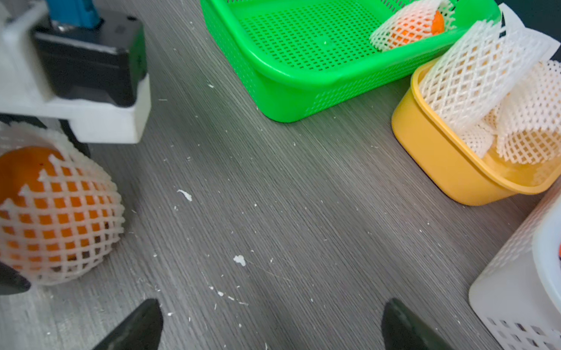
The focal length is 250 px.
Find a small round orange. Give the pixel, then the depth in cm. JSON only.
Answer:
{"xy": [2, 177], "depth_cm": 14.1}

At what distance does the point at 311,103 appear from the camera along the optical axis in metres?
0.255

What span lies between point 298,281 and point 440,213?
17.6 centimetres

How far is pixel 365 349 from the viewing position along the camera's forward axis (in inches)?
8.17

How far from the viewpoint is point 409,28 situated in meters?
0.331

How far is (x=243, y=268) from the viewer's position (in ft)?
0.712

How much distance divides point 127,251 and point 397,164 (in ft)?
0.944

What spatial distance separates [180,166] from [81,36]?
16.4 cm

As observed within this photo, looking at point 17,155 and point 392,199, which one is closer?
point 17,155

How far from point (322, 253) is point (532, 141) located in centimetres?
26.5

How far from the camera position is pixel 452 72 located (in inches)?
9.83

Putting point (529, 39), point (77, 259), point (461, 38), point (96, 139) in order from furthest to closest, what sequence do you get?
point (461, 38)
point (529, 39)
point (77, 259)
point (96, 139)

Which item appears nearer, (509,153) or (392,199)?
(392,199)

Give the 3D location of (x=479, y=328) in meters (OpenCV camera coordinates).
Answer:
(0.177, 0.127, 0.233)

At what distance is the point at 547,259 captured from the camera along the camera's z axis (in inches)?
6.00

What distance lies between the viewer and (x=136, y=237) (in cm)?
21.2

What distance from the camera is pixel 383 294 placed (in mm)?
230

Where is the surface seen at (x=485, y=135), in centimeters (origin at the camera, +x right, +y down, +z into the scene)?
(25.1, -4.6, 31.2)
